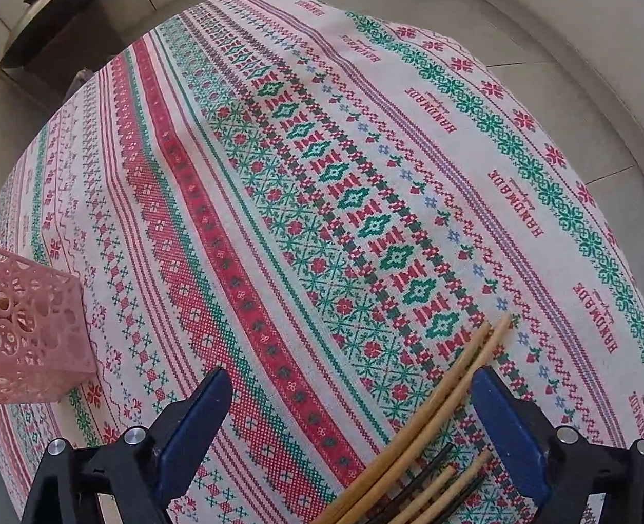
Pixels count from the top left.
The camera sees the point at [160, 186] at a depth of 16.9 cm.
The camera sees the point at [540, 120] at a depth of 42.5 cm.
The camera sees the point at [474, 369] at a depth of 11.3 cm.
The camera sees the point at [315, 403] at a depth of 12.4 cm.
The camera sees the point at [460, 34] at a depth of 51.0 cm.
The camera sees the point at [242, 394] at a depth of 13.0 cm.
